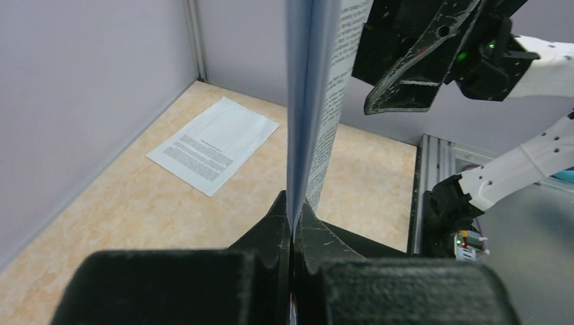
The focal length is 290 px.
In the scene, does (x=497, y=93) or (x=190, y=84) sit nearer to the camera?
(x=497, y=93)

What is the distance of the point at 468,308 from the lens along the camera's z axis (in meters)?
0.030

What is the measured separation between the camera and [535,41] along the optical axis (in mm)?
333

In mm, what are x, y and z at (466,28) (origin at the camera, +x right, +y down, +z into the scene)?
(131, -100, 216)

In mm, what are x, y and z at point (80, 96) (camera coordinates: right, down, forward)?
(-428, -134, 587)

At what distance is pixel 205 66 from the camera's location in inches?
37.69

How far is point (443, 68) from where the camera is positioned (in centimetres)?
23.1

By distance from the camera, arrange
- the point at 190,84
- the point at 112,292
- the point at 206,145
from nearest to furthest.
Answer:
1. the point at 112,292
2. the point at 206,145
3. the point at 190,84

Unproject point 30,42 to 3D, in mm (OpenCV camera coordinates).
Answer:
(-428, -197, 475)

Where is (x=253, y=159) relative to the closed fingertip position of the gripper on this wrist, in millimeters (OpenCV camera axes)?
(-97, -27, 594)

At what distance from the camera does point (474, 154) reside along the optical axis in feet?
2.702

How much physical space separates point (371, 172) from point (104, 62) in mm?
665

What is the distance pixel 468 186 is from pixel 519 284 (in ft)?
0.830

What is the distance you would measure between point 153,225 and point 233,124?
34.1 centimetres

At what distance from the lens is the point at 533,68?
316 mm

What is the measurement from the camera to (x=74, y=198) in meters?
0.625

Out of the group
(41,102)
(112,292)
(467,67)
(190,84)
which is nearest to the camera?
(112,292)

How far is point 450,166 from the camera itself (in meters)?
0.786

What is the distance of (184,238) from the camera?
0.592 m

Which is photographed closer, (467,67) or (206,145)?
(467,67)

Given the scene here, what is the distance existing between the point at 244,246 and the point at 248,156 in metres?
0.676

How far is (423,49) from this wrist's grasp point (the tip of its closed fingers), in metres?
0.152

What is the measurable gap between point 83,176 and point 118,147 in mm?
106

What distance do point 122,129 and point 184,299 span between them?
0.808 metres

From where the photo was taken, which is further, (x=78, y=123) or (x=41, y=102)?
(x=78, y=123)

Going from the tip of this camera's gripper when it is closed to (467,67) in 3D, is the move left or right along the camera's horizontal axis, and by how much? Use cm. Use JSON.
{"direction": "right", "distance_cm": 19.0}

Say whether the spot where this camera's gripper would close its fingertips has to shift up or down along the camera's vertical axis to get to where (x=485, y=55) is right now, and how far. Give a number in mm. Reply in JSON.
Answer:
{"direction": "up", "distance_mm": 130}
